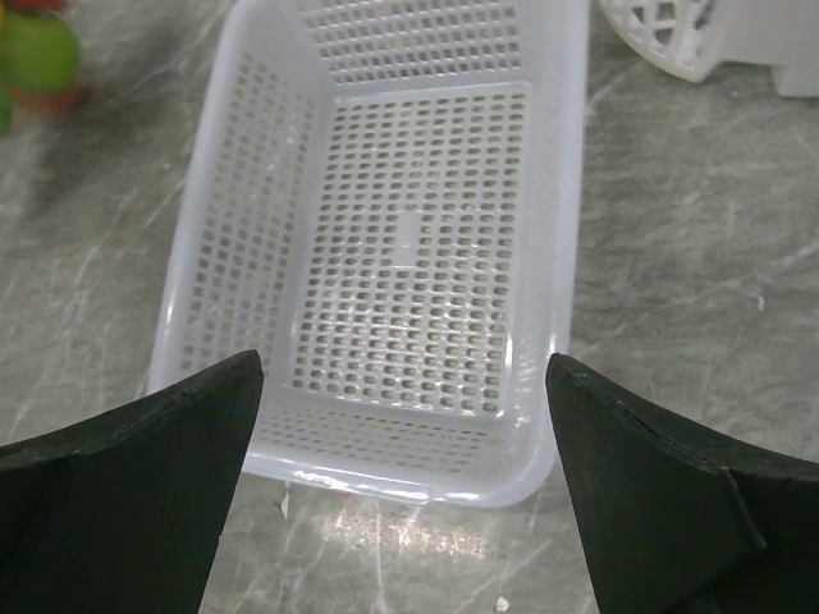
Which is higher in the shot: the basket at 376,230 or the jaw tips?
The basket at 376,230.

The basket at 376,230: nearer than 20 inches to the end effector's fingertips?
Yes.

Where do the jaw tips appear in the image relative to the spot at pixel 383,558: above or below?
Above.

